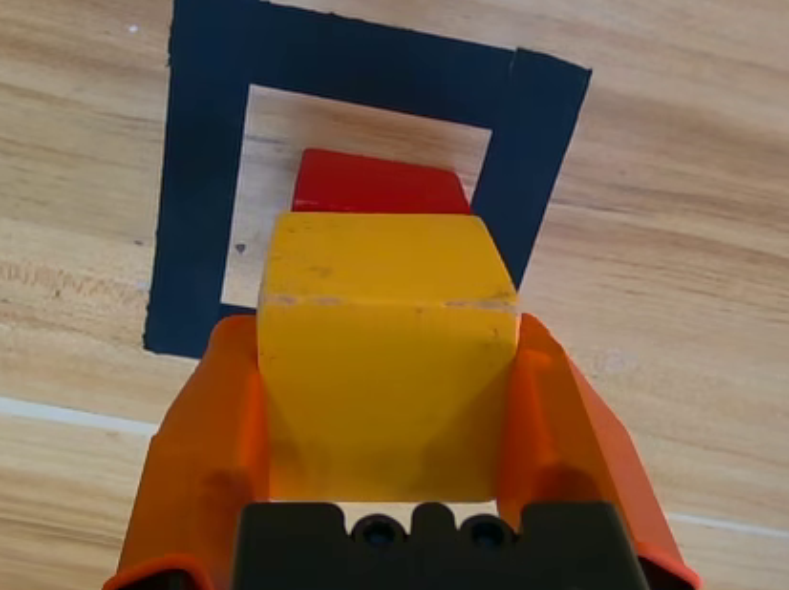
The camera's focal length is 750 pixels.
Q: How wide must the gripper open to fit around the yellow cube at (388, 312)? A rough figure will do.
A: About 0.04m across.
